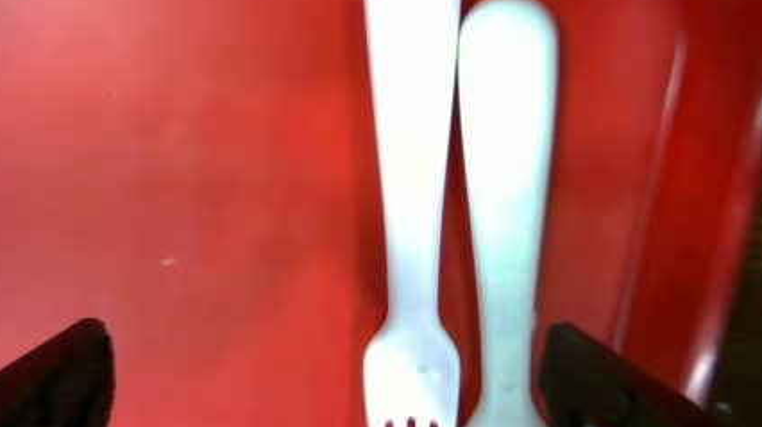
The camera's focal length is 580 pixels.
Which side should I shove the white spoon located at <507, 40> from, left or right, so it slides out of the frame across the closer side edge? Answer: Left.
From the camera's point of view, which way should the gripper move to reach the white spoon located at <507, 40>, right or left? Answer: Right.
